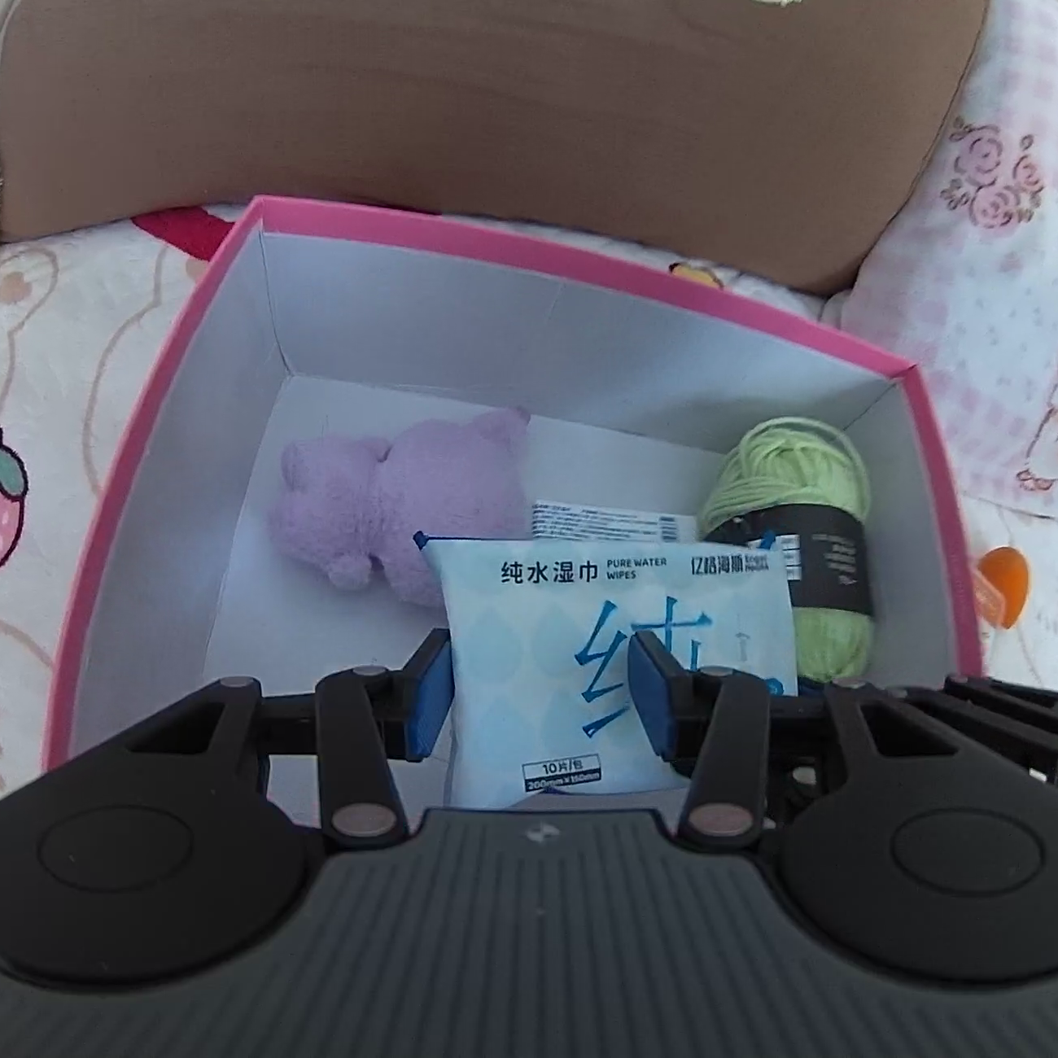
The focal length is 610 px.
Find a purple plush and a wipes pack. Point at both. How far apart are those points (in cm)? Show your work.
Purple plush: pixel (354, 504), depth ≈ 22.7 cm
Wipes pack: pixel (544, 618), depth ≈ 14.3 cm
Offset in the image plane ≈ 7.7 cm
Depth offset = 22.7 − 14.3 = 8.4 cm
Distance = √(offset in the image plane² + depth offset²) = √(7.7² + 8.4²) = 11.4 cm
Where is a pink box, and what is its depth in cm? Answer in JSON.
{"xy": [327, 317], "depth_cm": 24.2}
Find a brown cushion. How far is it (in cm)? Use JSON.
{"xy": [761, 137], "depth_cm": 29.0}
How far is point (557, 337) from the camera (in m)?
0.25
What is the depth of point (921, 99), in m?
0.25
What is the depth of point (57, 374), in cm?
25.1
